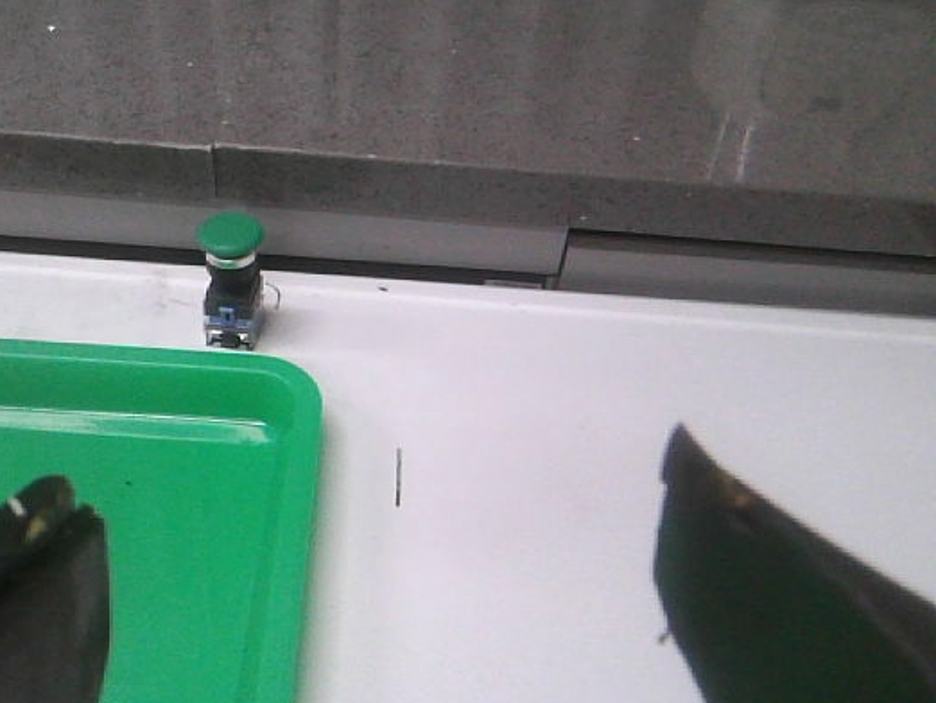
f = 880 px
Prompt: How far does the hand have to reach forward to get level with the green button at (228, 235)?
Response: I'd say 375 millimetres.

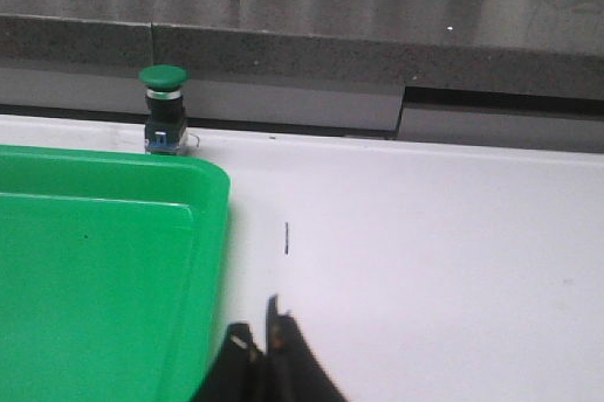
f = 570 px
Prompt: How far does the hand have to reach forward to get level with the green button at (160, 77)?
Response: I'd say 355 millimetres.

